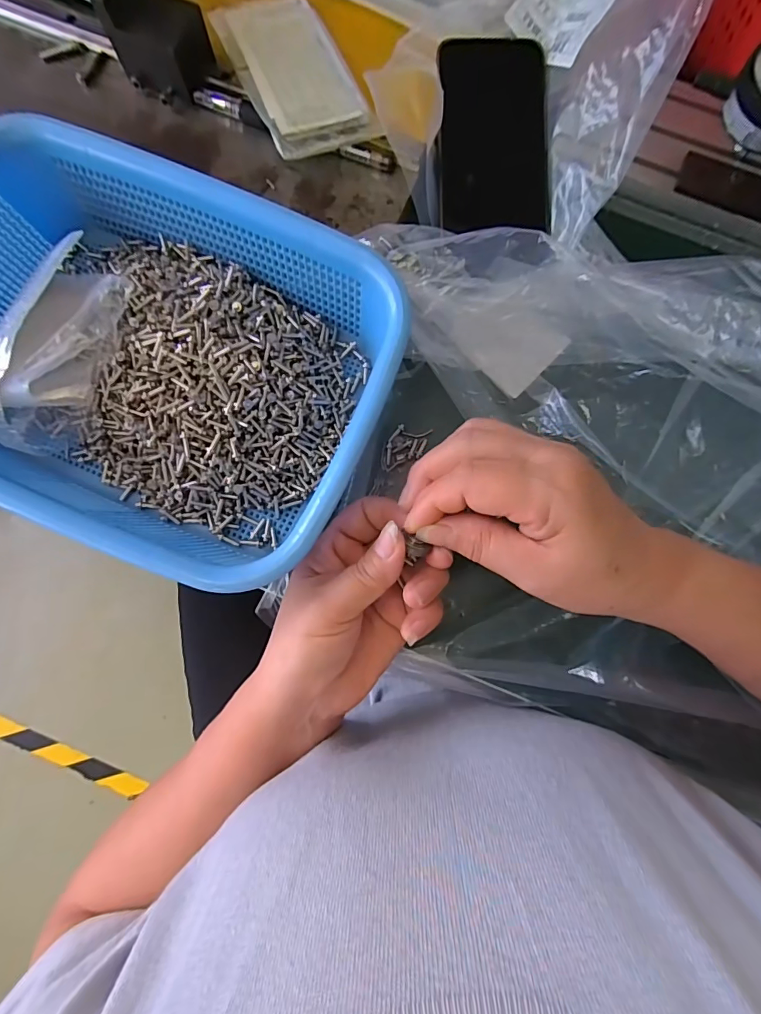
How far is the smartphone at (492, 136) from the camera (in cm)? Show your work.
Opposite edges: (488, 39), (490, 228)
Real size across the line of sight ≈ 13.5 cm
Apparent size = sqrt((490 - 488)^2 + (228 - 39)^2) = 189 px
Focal length ≈ 460 px
Distance from the camera = focal length * real size / apparent size = 460 * 13.5 / 189 = 32.9 cm
